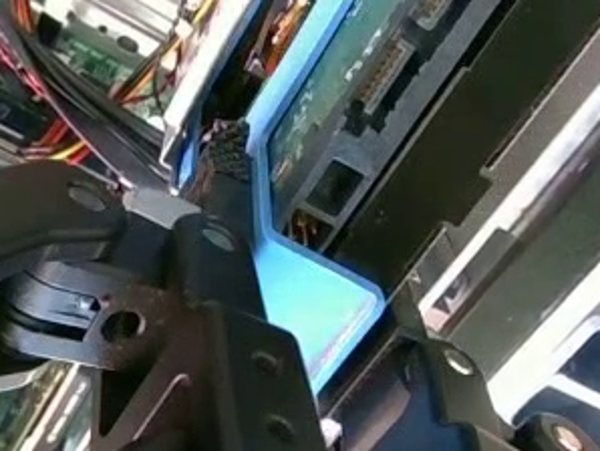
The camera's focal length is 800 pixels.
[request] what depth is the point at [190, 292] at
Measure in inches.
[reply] About 4.0 inches.
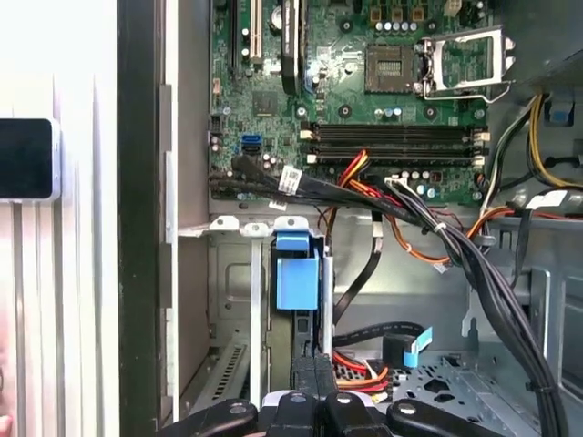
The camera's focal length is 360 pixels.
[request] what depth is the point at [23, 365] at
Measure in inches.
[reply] About 13.9 inches.
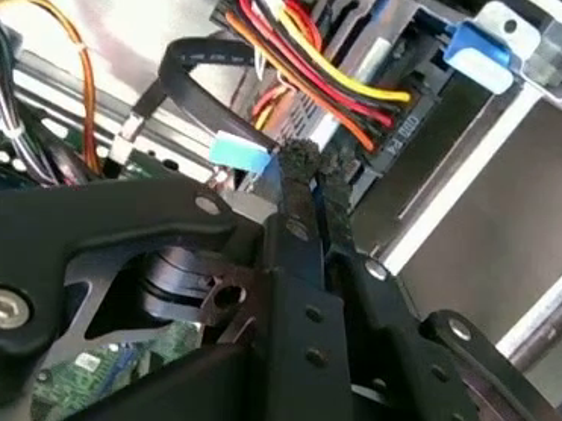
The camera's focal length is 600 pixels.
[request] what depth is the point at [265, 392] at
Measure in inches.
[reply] About 2.9 inches.
